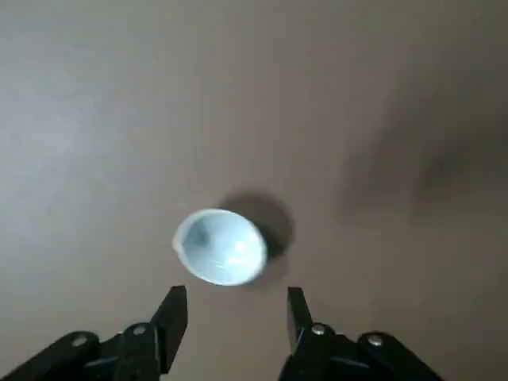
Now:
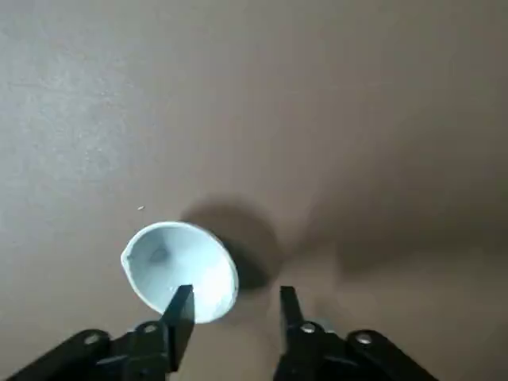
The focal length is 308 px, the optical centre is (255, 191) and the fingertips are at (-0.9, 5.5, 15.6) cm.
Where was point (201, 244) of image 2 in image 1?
[236, 225]
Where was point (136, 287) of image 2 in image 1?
[187, 263]
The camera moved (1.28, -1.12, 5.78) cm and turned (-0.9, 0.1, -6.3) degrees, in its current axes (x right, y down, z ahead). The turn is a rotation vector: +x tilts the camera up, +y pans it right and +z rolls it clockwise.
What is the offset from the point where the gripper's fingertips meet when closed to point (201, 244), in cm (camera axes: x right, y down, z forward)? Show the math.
Match in image 1: (236, 225)
Lens distortion: small
Without the rotation = (236, 225) rotated by (0.9, -0.1, 6.3) degrees = (232, 218)
Parallax in x = 232 - 201 = 31 px
Pixels from centre = 232 - 255 = -23 px
Depth = (focal length · move right - pixels from centre · move ahead) / parallax = (308 · 1.28 - (-23) · 5.78) / 31 = (394.24 - (-132.94)) / 31 = 527.18 / 31 = 17.0 cm
Right of the camera = (x - centre x) · depth / focal length = (201 - 255) · 17.0 / 308 = -3.0 cm
Down from the camera = (y - centre y) · depth / focal length = (244 - 191) · 17.0 / 308 = 2.9 cm
Offset = (right, down, depth) - fingertips = (-3.0, 2.9, 17.0) - (-0.9, 5.5, 15.6) = (-2.1, -2.6, 1.4) cm
Between the fingers? no
